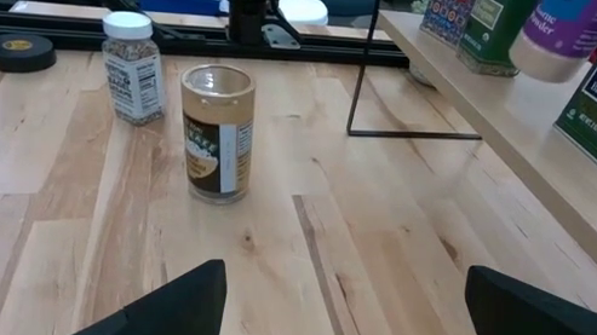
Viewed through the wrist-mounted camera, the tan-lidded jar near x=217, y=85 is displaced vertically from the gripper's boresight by 40 millimetres up.
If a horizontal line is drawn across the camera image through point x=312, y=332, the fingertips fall above it.
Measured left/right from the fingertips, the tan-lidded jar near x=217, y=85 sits 90 millimetres left.
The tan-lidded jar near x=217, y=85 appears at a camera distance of 328 millimetres.
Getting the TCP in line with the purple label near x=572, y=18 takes 145 millimetres right and 83 millimetres up.
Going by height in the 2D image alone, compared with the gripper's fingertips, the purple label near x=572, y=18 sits higher.
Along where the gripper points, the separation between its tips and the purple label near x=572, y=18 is 164 millimetres.
